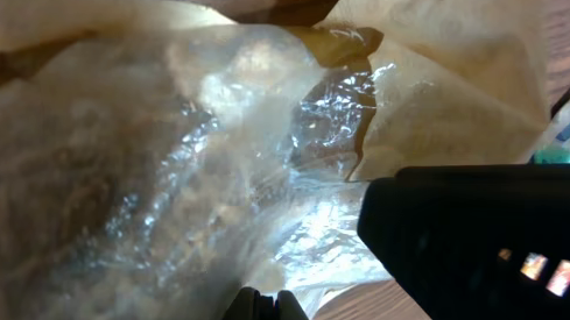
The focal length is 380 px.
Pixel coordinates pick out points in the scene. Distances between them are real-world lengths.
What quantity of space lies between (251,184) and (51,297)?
2.37 inches

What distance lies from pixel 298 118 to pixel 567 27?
0.531 feet

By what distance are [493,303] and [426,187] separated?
0.023 meters

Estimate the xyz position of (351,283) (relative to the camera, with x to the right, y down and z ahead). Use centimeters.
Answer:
(2.8, 5.2, 16.0)

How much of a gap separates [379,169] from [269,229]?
0.047m

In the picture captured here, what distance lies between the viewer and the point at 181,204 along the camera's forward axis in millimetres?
102

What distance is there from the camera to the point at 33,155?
82 mm

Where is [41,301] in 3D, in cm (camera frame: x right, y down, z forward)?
(-6.2, 3.6, 9.1)

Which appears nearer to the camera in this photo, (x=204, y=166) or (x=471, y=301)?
(x=471, y=301)

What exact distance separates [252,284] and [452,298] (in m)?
0.068

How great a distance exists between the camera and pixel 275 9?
0.104m

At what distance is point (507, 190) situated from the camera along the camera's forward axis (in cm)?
6.4

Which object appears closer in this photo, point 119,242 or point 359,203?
point 119,242

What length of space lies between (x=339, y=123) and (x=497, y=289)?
0.068 metres

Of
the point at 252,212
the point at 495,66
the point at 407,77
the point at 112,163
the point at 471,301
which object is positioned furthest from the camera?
the point at 495,66

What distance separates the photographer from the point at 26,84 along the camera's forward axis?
0.079m

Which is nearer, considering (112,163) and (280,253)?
(112,163)

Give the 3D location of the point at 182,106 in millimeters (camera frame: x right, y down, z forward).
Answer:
(-26, -14, 95)

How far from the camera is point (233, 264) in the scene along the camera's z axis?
116 millimetres

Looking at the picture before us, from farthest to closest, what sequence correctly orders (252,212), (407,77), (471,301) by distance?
(407,77), (252,212), (471,301)

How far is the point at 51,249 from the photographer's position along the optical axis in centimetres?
8.9

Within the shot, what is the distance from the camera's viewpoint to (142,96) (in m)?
0.090

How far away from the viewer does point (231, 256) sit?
11.5 cm
